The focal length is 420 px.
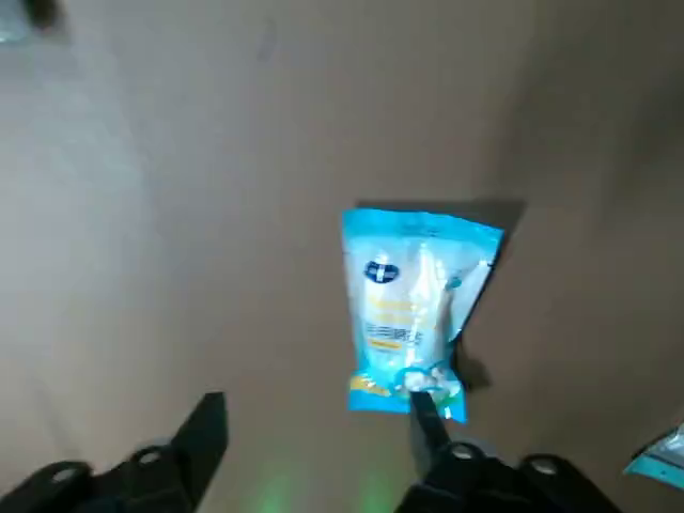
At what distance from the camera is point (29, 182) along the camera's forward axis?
0.261 metres

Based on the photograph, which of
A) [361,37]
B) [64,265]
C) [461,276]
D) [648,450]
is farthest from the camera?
[648,450]

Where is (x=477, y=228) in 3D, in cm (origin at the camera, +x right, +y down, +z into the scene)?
(7.9, -1.8, 24.5)

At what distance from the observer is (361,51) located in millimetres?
207

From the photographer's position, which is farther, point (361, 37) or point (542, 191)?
point (542, 191)

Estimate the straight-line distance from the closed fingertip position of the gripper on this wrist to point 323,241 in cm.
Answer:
13.0

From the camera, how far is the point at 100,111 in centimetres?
23.3

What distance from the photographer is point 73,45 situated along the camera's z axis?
0.216 meters

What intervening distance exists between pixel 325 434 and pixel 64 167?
29.2 cm

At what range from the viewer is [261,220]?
263 mm

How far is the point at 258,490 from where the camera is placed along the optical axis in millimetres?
434

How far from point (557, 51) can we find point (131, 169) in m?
0.243

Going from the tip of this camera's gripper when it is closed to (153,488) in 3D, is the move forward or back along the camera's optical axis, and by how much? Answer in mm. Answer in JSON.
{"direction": "back", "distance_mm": 70}

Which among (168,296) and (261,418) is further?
(261,418)

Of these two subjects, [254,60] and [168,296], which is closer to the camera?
[254,60]

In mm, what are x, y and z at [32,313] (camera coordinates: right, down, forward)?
(-245, 44, 323)

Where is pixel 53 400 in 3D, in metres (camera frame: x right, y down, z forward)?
(-0.268, 0.132, 0.380)

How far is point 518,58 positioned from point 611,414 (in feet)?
0.947

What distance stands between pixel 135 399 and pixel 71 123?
245 millimetres

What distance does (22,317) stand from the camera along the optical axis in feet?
1.069

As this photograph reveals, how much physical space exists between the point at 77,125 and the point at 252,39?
0.387ft

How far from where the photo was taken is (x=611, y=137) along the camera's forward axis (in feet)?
0.718

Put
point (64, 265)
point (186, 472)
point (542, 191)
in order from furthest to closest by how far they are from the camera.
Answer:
point (64, 265)
point (542, 191)
point (186, 472)

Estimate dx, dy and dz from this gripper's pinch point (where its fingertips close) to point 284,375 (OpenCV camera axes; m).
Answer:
(-0.039, 0.041, 0.182)

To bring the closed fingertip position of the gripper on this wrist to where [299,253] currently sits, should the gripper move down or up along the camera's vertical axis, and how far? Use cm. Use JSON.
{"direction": "up", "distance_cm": 5.8}

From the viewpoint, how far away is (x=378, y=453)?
1.258ft

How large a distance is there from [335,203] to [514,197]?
106mm
